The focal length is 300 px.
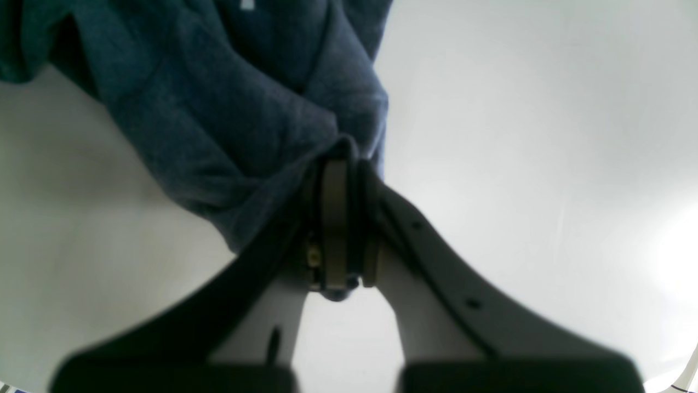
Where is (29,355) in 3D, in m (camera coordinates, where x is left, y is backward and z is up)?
(0.166, -0.152, -0.082)

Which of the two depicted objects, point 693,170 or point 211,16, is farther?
point 693,170

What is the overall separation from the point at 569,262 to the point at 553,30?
168mm

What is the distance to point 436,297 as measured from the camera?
0.061 meters

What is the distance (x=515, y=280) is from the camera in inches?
8.64

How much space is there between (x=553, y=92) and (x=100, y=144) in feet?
0.880

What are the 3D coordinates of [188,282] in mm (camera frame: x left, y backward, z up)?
(89, -166, -47)

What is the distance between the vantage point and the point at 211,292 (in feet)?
0.198

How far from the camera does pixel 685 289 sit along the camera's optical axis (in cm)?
27.2

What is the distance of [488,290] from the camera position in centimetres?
6.2

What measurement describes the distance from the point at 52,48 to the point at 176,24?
0.051m

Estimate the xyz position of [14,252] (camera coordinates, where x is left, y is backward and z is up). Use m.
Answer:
(0.162, -0.143, -0.027)

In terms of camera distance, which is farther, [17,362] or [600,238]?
[600,238]

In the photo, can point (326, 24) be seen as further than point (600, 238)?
No

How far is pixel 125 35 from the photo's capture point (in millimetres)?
119

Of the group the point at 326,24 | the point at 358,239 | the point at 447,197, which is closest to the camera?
the point at 358,239

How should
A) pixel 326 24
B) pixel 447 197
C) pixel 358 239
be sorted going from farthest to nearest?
pixel 447 197 → pixel 326 24 → pixel 358 239

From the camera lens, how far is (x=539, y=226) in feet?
0.712

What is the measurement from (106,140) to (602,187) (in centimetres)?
32.2

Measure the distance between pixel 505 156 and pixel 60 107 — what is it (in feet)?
0.814

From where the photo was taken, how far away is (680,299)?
27.2cm

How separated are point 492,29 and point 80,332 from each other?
29.0 centimetres

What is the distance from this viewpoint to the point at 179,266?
16.4 centimetres
